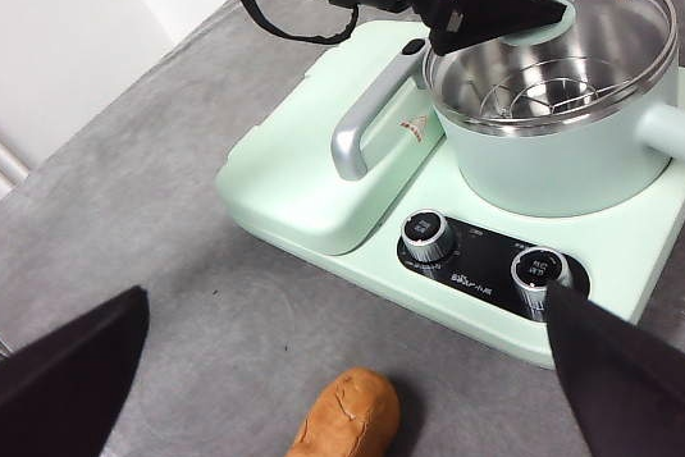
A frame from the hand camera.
If the image is revealed gradually from the bottom up, which of the lid at x=544, y=80 or the potato at x=348, y=429 appears last?
the lid
Viewing this photo on a small screen that starts at the top and scrolls down, which of the lid at x=544, y=80 or the potato at x=348, y=429 comes into view last?
the potato
From the wrist camera's view, which side of the lid at x=544, y=80 faces away from the gripper: left or right?
right
If this photo were mirrored left-to-right, would the lid at x=544, y=80 then appear to the left of the potato at x=348, y=429?
yes
